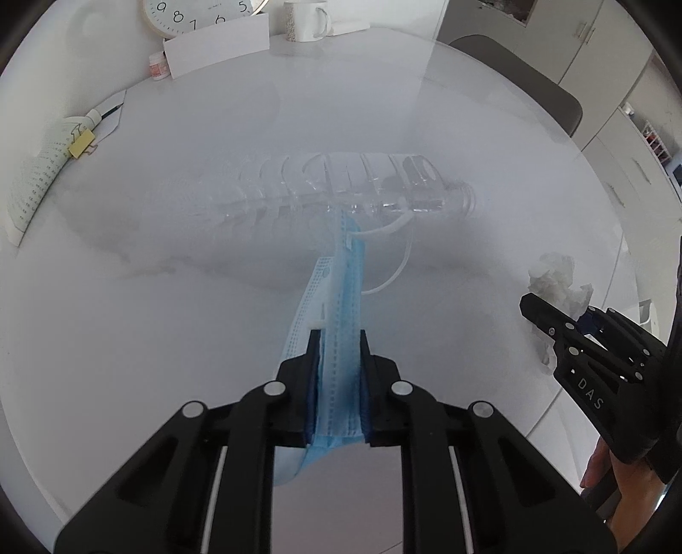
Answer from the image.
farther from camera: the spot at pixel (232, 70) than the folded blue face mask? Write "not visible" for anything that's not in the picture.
Yes.

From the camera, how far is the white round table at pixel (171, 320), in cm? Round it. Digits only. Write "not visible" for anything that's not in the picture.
17

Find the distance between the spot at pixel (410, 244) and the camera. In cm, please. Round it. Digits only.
21

